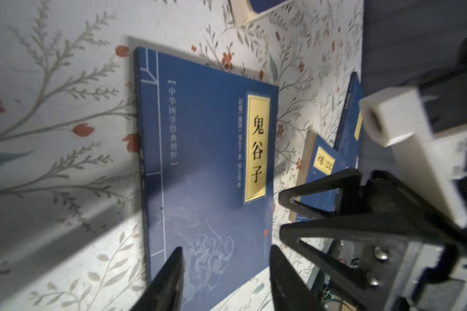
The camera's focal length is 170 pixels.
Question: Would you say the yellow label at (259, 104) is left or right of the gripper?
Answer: For the yellow label at (259, 104), it's right.

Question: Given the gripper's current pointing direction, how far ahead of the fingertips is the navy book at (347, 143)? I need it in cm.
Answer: Approx. 30.2 centimetres.

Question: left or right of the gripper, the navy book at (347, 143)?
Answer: Going by the photo, right.

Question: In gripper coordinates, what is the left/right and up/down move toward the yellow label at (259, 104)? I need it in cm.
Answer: Shift 3.4 centimetres right and 5.2 centimetres up.

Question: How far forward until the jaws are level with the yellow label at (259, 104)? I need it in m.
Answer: 0.114 metres or so.

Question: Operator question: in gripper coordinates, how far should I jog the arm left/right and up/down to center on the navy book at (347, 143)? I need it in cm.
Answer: Go 27.7 centimetres right and 6.8 centimetres down.

